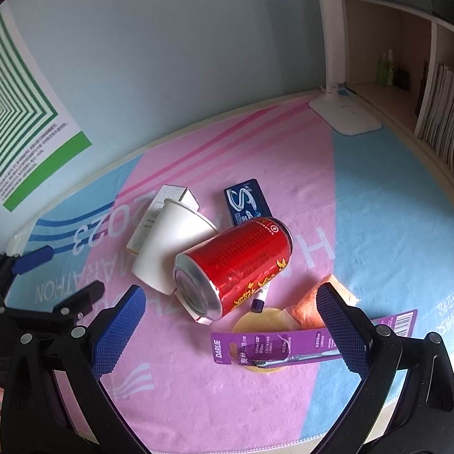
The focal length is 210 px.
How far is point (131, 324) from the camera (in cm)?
9.1
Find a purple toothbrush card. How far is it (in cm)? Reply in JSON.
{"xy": [297, 344], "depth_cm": 17.2}
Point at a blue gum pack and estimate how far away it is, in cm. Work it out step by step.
Location: (247, 206)
Edge pixels: (228, 209), (264, 197)
Size in the image = √((264 - 228)² + (209 - 197)²) = 38 px
Actual size ≈ 4.9 cm
Depth = focal length · actual size / size in the image = 210 · 4.9 / 38 = 27.1 cm
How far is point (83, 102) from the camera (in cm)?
33.4
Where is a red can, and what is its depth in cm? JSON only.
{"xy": [238, 269], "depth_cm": 16.0}
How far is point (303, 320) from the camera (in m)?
0.194
